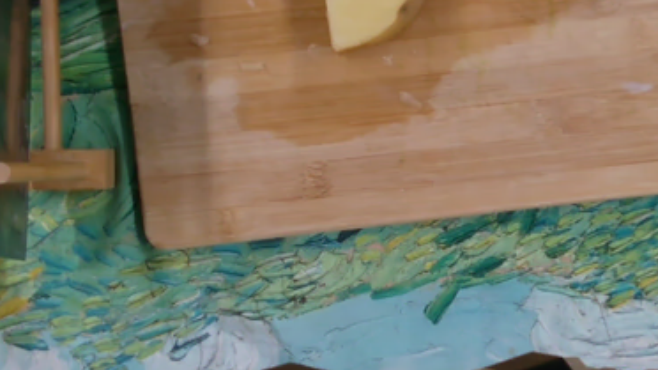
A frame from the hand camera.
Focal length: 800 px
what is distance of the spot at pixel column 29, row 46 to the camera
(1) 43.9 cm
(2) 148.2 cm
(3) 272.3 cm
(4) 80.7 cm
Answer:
1
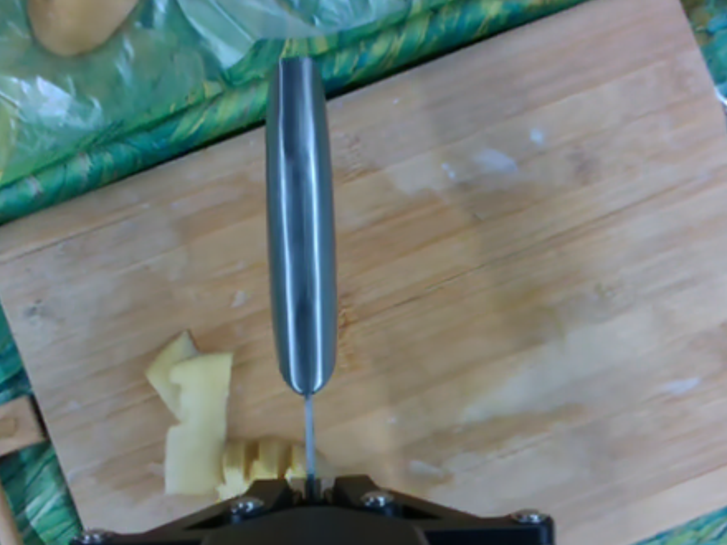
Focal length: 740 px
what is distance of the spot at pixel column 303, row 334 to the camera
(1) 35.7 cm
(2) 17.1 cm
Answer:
2
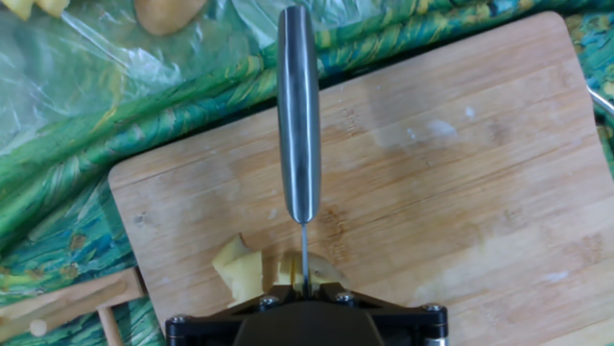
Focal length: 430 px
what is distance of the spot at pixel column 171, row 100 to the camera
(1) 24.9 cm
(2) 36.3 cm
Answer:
1
